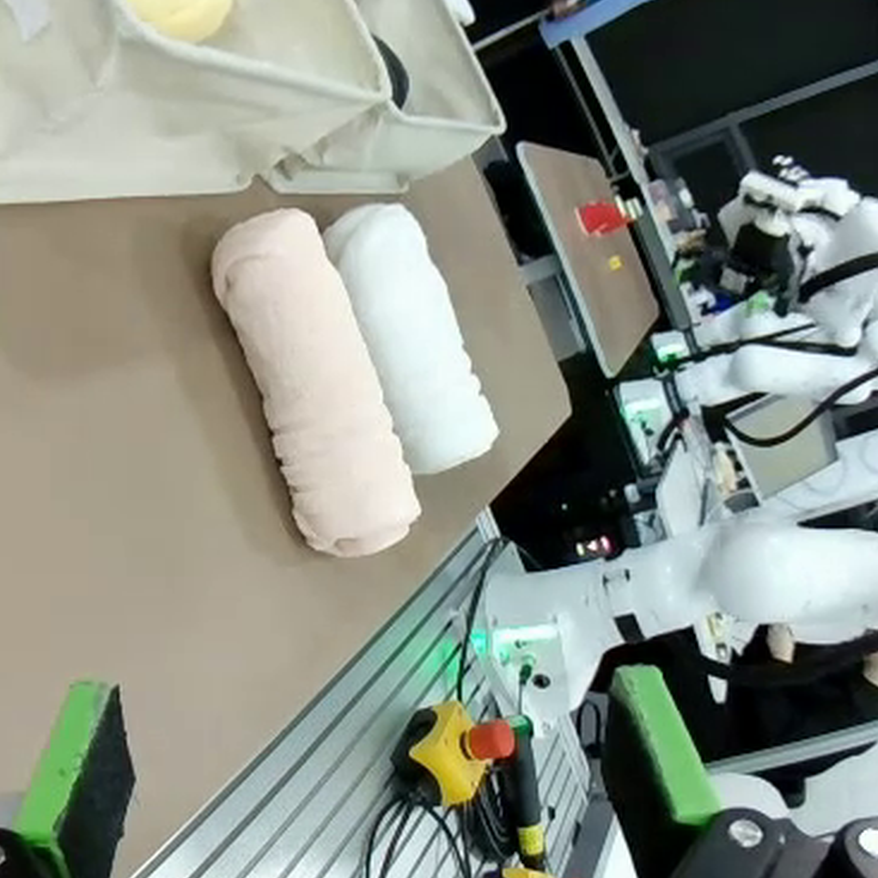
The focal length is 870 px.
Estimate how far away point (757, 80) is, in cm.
381.0
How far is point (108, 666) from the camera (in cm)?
38.2
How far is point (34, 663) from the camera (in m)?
0.347
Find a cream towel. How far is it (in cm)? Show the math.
Position in the image: (278, 288)
Edges: (255, 218), (372, 552)
Span in pixels = sqrt((372 - 255)^2 + (552 - 218)^2) = 354 px
Actual span ≈ 21.5 cm
Distance from the camera = focal length * actual span / span in pixels = 870 * 21.5 / 354 = 52.8 cm
